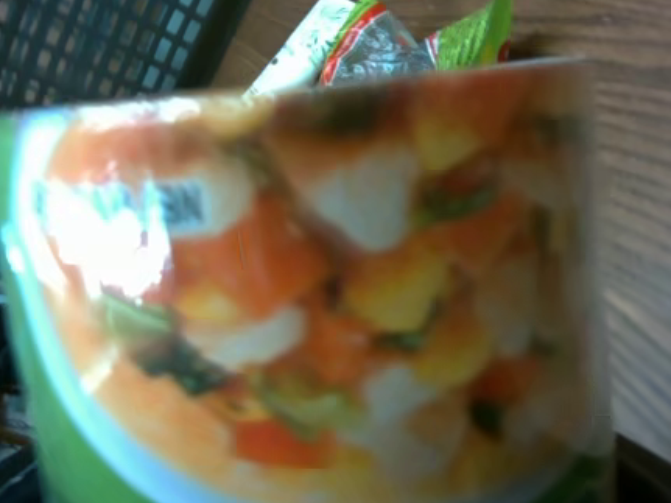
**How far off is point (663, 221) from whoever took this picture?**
0.221m.

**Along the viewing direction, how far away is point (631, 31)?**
0.257m.

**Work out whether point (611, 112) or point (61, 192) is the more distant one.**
Point (611, 112).

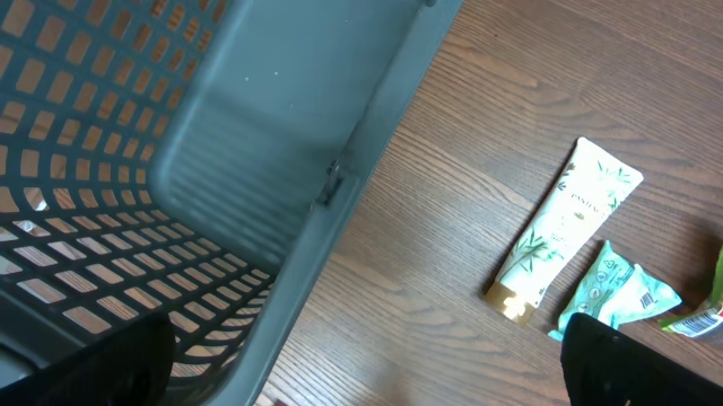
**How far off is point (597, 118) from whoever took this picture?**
0.410m.

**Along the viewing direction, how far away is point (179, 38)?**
0.380m.

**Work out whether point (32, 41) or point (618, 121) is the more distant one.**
Point (618, 121).

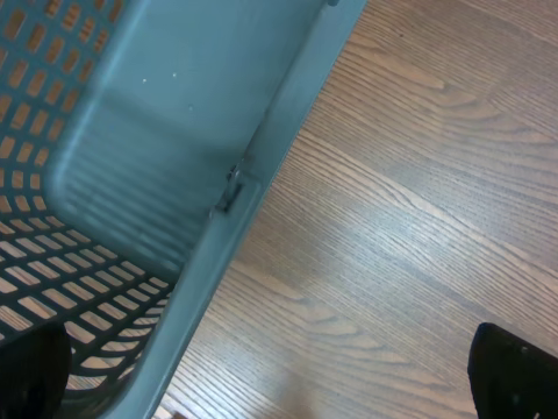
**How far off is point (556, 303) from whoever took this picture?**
0.408m.

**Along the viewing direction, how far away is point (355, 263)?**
0.427m.

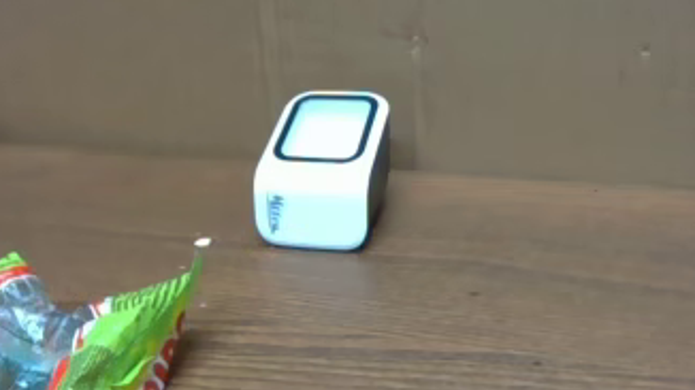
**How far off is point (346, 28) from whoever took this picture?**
0.632m.

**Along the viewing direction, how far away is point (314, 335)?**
0.434m.

